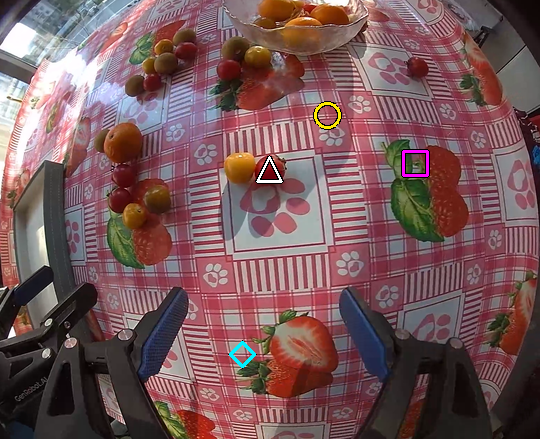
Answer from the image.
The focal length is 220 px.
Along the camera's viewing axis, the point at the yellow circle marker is 0.150 meters out.
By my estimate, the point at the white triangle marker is 0.138 meters from the camera.
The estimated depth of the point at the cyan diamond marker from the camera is 0.150 meters.
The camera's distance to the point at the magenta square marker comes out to 0.139 meters.
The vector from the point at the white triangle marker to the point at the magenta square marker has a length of 0.116 meters.
